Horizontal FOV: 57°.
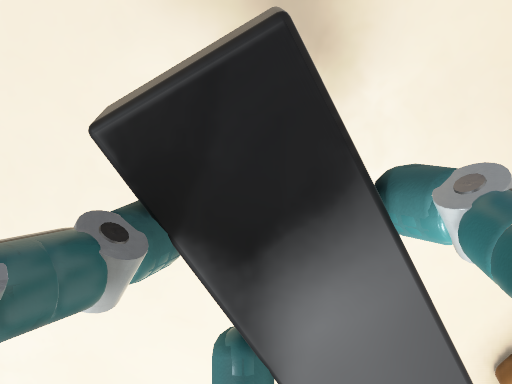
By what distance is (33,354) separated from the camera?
431mm

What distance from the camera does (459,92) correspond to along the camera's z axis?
320mm

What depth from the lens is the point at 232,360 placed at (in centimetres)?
13.1

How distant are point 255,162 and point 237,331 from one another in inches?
2.21

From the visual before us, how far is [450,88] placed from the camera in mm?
319

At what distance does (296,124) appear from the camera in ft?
0.337

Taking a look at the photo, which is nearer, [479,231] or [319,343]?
[479,231]

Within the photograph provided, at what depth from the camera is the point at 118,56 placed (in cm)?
30.9

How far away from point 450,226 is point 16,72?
12.09 inches

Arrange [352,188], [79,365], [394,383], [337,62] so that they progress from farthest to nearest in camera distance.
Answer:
1. [79,365]
2. [337,62]
3. [394,383]
4. [352,188]

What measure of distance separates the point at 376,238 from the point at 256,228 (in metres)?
0.030

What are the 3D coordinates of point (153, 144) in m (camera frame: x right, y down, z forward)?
(-0.023, -0.010, 0.103)

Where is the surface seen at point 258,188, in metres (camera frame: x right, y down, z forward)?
(0.001, -0.001, 0.109)

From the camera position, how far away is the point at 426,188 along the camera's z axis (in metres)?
0.106

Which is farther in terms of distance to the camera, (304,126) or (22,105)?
(22,105)

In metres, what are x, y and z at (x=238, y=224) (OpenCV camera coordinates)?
(-0.004, 0.008, 0.112)

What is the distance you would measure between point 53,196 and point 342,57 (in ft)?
0.772

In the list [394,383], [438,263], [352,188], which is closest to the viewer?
[352,188]

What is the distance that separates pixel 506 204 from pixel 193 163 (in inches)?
2.52

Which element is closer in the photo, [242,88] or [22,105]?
[242,88]

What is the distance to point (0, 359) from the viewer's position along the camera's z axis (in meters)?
0.434

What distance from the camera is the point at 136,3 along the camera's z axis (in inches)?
11.60
